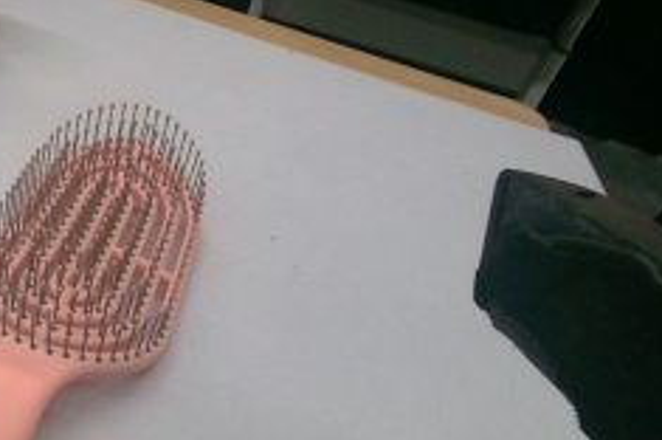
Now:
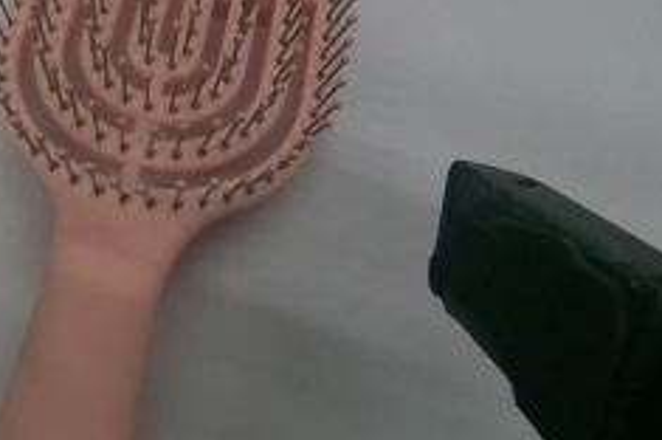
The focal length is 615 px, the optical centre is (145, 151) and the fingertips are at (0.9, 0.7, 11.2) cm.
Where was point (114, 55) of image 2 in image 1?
[40, 281]
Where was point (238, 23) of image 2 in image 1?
[117, 280]
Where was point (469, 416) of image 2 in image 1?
out of view
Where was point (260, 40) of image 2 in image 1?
[130, 291]
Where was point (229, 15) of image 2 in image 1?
[113, 275]
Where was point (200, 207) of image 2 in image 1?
[80, 360]
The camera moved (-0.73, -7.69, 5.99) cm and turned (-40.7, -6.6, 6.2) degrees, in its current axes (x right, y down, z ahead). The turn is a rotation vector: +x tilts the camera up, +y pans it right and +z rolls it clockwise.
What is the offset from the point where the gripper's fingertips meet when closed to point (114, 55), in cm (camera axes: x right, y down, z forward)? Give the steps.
In image 1: (40, 281)
Lens distortion: small
Corrected for the turn = (40, 281) rotated by (40.7, 6.6, -6.2) degrees = (97, -176)
Shift in y = -176 - 55 = -231 px
Pixels from centre = -176 - 151 = -327 px
Depth = (focal length * move down - pixels from centre * move ahead) / shift = (615 * (-7.69) - (-327) * 5.99) / (-231) = (-4729.35 - (-1958.73)) / (-231) = -2770.62 / (-231) = 12.0 cm
Right of the camera = (x - centre x) * depth / focal length = (114 - 145) * 12.0 / 615 = -0.6 cm
Down from the camera = (y - centre y) * depth / focal length = (55 - 151) * 12.0 / 615 = -1.9 cm
From the fingertips = (right, down, depth) - fingertips = (-0.6, -1.9, 12.0) - (0.9, 0.7, 11.2) = (-1.5, -2.6, 0.8) cm
Between the fingers? no
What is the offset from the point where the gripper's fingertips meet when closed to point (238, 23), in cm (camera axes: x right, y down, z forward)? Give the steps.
In image 1: (117, 280)
Lens distortion: small
Corrected for the turn = (117, 280) rotated by (40.7, 6.6, -6.2) degrees = (181, -189)
Shift in y = -189 - 23 = -212 px
Pixels from centre = -189 - 151 = -340 px
Depth = (focal length * move down - pixels from centre * move ahead) / shift = (615 * (-7.69) - (-340) * 5.99) / (-212) = (-4729.35 - (-2036.6)) / (-212) = -2692.75 / (-212) = 12.7 cm
Right of the camera = (x - centre x) * depth / focal length = (238 - 145) * 12.7 / 615 = 1.9 cm
Down from the camera = (y - centre y) * depth / focal length = (23 - 151) * 12.7 / 615 = -2.6 cm
From the fingertips = (right, down, depth) - fingertips = (1.9, -2.6, 12.7) - (0.9, 0.7, 11.2) = (1.0, -3.3, 1.5) cm
Between the fingers? no
